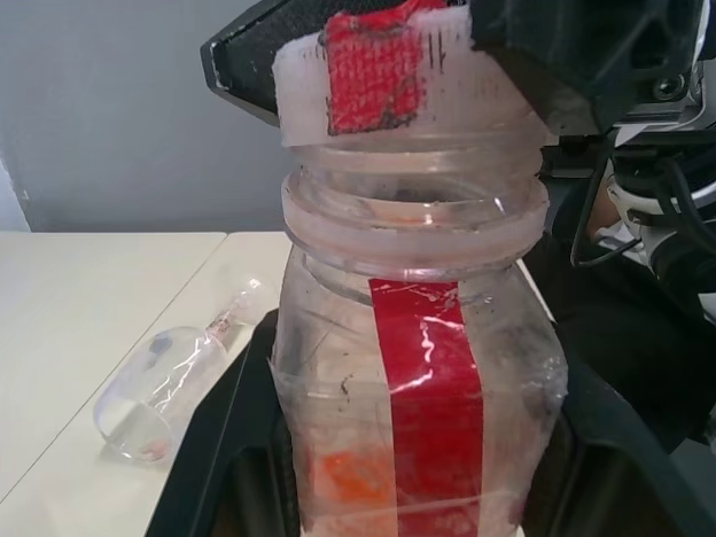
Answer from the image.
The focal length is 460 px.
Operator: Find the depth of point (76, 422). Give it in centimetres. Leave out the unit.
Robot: 33.6
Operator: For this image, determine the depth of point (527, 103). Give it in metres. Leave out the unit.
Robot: 0.061
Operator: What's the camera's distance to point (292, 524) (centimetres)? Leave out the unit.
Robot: 6.7
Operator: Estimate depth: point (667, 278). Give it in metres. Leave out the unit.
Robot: 0.277
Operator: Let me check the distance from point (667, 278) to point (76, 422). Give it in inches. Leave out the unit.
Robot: 16.6
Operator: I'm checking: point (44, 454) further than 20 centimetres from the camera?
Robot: yes
